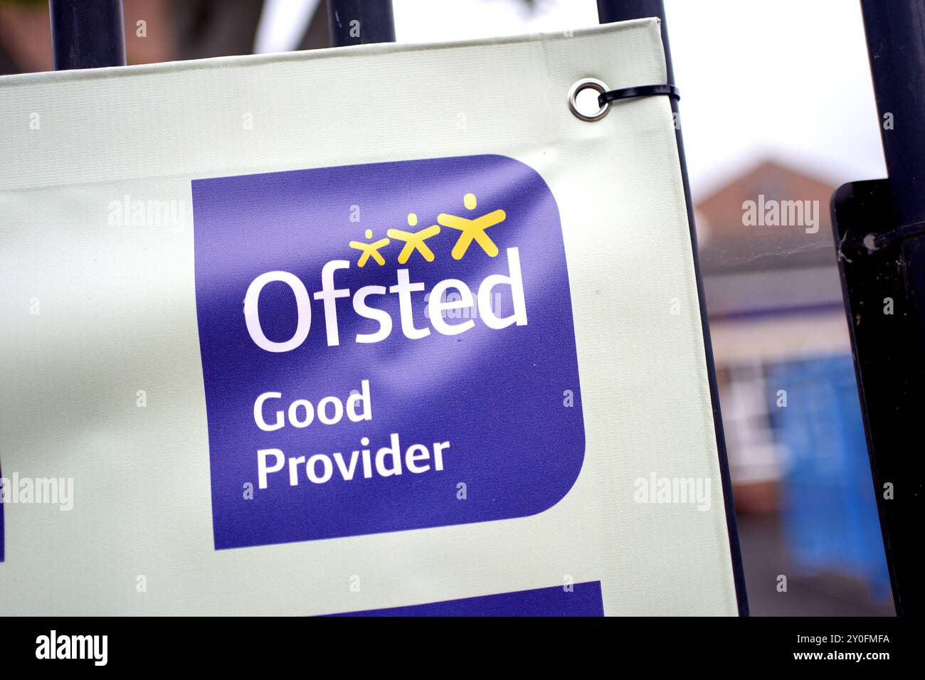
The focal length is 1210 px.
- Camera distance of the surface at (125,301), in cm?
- Depth: 63.8 cm.
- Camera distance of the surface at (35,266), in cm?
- Depth: 64.0 cm.
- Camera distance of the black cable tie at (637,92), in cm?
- Depth: 65.1 cm.
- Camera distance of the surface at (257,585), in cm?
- Depth: 62.7 cm.
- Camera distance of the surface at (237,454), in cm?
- Depth: 63.2 cm.
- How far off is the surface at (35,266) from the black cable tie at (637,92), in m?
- It comes to 0.333 m.
